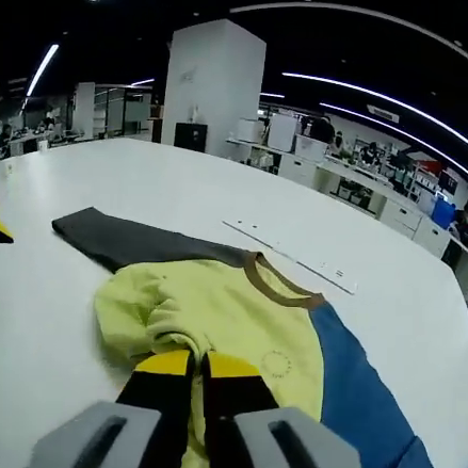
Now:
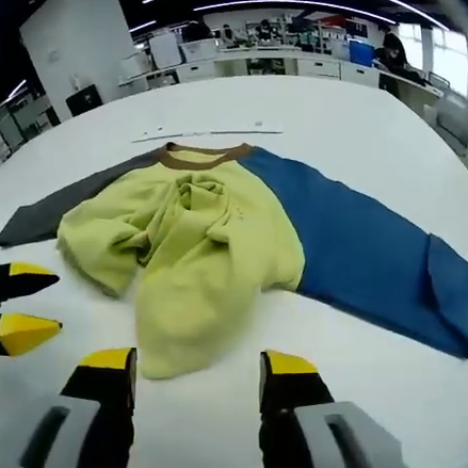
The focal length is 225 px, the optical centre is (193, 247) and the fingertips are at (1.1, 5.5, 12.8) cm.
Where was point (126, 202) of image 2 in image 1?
[193, 294]
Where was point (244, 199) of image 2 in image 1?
[297, 355]
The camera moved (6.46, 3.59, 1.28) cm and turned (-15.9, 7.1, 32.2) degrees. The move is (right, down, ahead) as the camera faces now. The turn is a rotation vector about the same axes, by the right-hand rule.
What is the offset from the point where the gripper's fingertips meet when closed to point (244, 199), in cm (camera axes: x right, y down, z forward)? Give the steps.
Match in image 1: (297, 355)
Lens distortion: too large to triangulate
Depth by eye ≈ 21.6 cm
Right of the camera ≈ 5.1 cm
Down from the camera ≈ -4.7 cm
From the fingertips = (right, down, depth) - fingertips = (5.1, -4.7, 21.6) - (1.1, 5.5, 12.8) = (4.0, -10.2, 8.8) cm
Between the fingers? no
